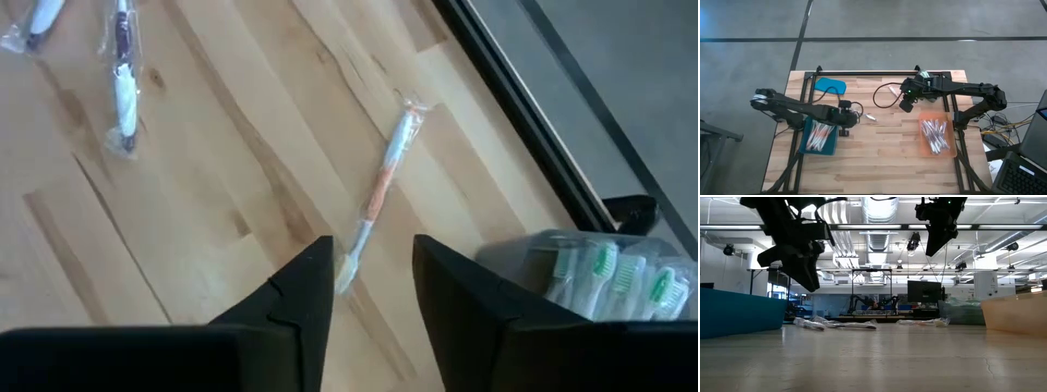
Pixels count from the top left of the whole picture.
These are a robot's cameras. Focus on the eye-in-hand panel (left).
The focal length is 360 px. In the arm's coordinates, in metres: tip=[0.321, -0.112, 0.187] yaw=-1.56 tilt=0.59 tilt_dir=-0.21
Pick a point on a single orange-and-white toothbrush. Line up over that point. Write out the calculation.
Single orange-and-white toothbrush: pixel (380, 191)
Where the gripper would land: (326, 264)
Offset right in the image ≈ 0.047 m
Offset up in the image ≈ 0.062 m
Image right, in the arm's axes = (cos(yaw), sin(yaw)) = (cos(-1.56), sin(-1.56)) = (0.011, -1.000)
Image up, in the arm's axes = (-sin(yaw), cos(yaw)) = (1.000, 0.011)
Move = offset right × image right + offset up × image up = 0.047 × (0.011, -1.000) + 0.062 × (1.000, 0.011) = (0.063, -0.046) m
Target = tip + move = (0.321, -0.112) + (0.063, -0.046) = (0.384, -0.158) m
Distance to move = √(0.063² + (-0.046)²) = 0.078 m
Lined up already (within 0.02 m)? 0.078 ≥ 0.02, so no
